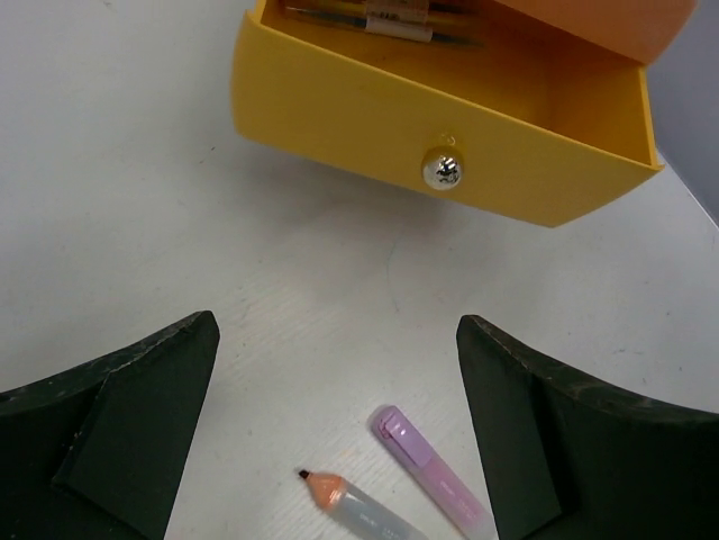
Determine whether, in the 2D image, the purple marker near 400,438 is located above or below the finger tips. Below
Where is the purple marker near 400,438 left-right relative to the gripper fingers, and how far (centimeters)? Right by 4.0 cm
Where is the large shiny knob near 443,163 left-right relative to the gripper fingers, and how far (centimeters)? Right by 5.2 cm
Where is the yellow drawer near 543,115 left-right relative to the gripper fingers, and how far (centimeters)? Right by 14.0 cm
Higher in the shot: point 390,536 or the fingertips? The fingertips
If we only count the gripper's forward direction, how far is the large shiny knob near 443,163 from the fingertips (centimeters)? 10.5 cm
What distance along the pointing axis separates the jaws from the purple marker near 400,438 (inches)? 1.0 in
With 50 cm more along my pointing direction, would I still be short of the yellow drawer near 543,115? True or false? False
